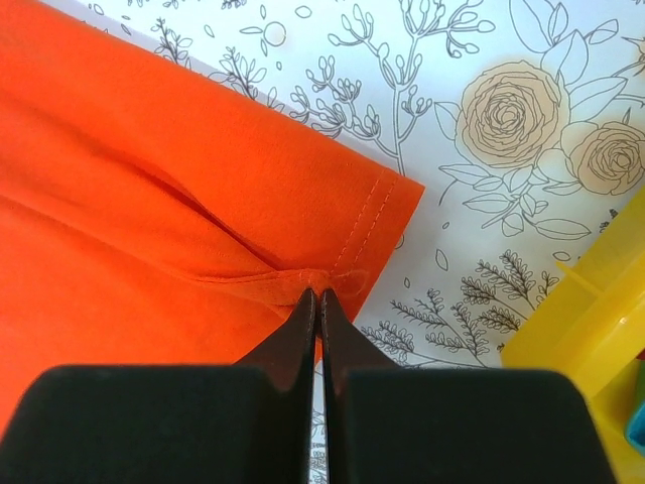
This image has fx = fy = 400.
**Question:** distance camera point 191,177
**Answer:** 17.0 cm.

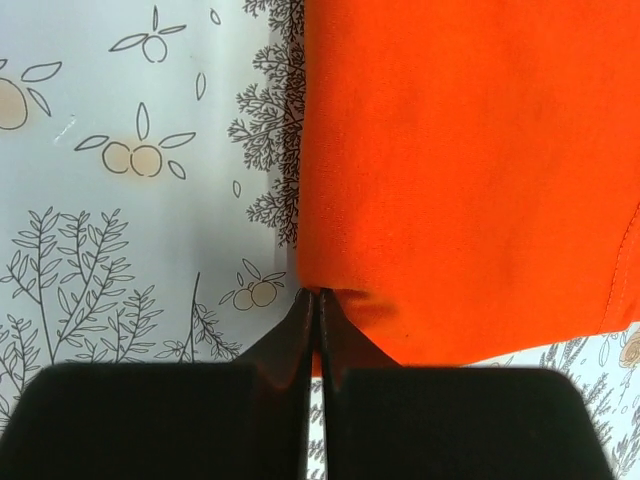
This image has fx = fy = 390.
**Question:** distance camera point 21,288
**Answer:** 11.7 cm.

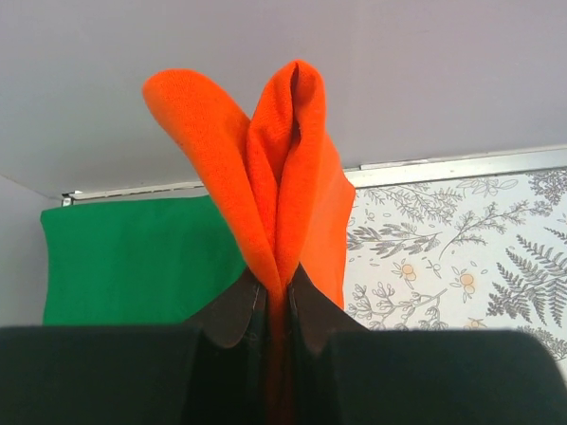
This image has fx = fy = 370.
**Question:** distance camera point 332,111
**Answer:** 32.8 cm.

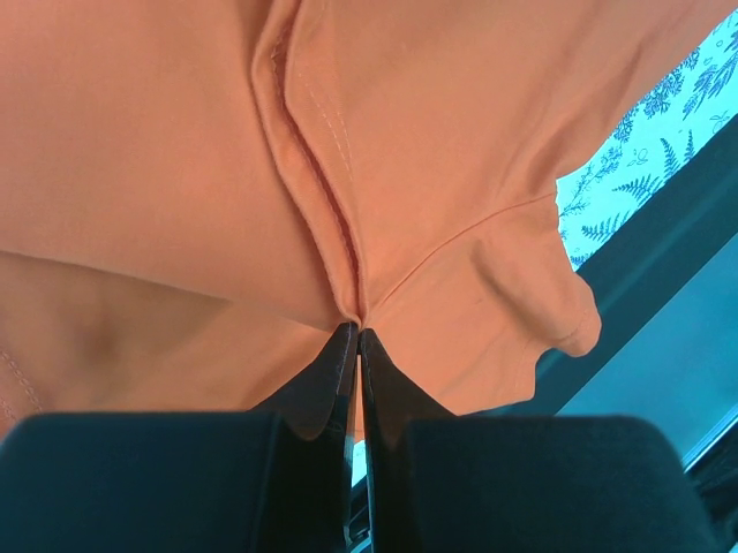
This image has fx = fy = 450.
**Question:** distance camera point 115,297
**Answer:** 16.4 cm.

